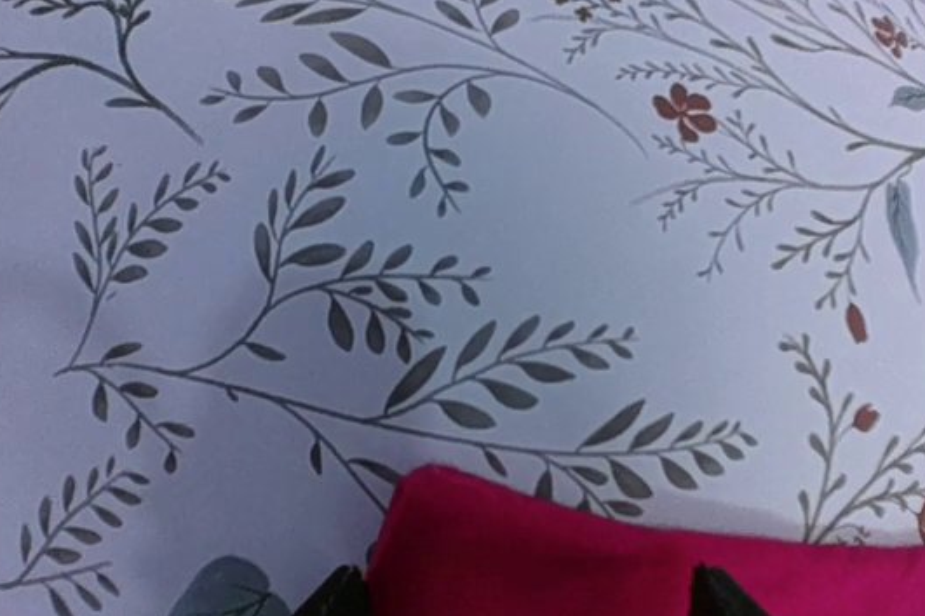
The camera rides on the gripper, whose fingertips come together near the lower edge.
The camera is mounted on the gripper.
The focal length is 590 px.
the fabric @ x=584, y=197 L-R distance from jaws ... 0.011 metres to the right
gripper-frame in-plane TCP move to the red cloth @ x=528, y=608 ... 0.000 metres to the right, 0.009 metres down
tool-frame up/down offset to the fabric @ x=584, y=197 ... 0.054 metres up
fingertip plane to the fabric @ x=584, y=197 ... 0.053 metres
